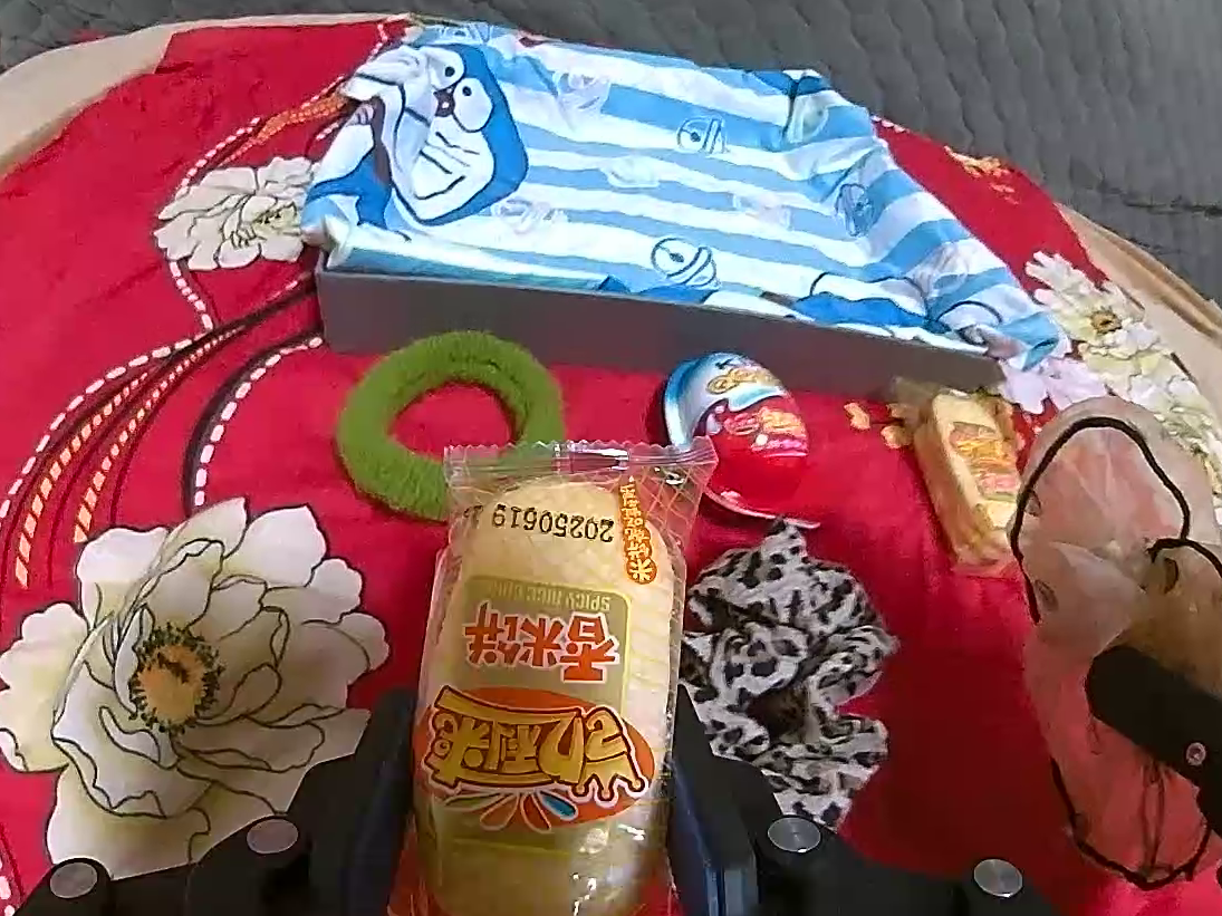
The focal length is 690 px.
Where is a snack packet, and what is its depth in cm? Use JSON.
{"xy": [536, 881], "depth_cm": 9.0}
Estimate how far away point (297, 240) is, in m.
0.269
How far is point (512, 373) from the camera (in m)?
0.242
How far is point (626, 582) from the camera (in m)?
0.110
